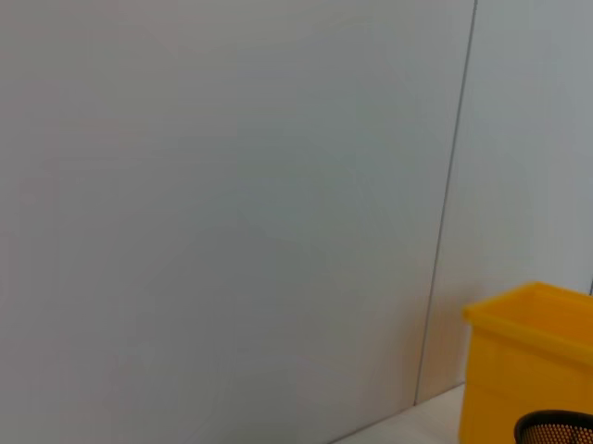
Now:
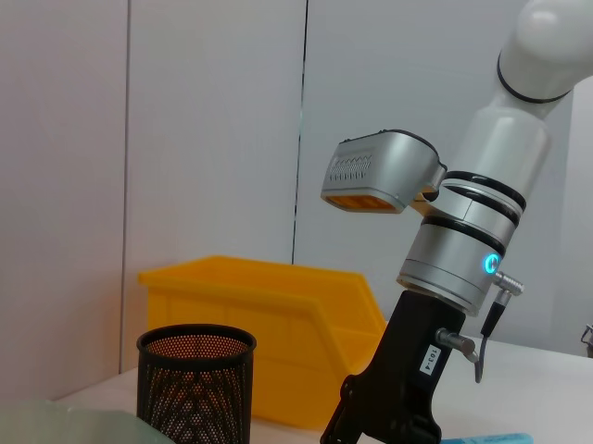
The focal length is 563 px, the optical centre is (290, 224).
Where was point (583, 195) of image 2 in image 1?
out of view
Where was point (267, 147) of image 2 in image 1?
[590, 138]
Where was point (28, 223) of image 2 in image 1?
[353, 242]
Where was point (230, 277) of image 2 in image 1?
[556, 313]
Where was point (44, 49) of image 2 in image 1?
[391, 37]
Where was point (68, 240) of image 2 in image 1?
[385, 260]
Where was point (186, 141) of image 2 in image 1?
[511, 136]
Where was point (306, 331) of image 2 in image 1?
out of view
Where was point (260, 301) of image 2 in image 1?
out of view
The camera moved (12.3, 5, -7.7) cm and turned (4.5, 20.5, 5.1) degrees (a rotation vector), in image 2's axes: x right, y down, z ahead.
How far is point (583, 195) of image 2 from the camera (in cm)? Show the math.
Same point in image 1: out of view, so can't triangulate
Depth by eye ≈ 255.8 cm
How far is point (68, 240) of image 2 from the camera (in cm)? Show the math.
Same point in image 1: (385, 260)
Lens distortion: small
Corrected for the turn = (385, 260) rotated by (-4.5, -20.5, -5.1) degrees = (186, 306)
Shift in x = 186 - 68 = 118 px
Pixels from centre = 186 - 290 = -104 px
Depth = (focal length · move right - pixels from centre · move ahead) / shift = (563 · 12.3 - (-104) · (-7.7)) / 118 = (6924.9 - 800.8) / 118 = 6124.1 / 118 = 51.9 cm
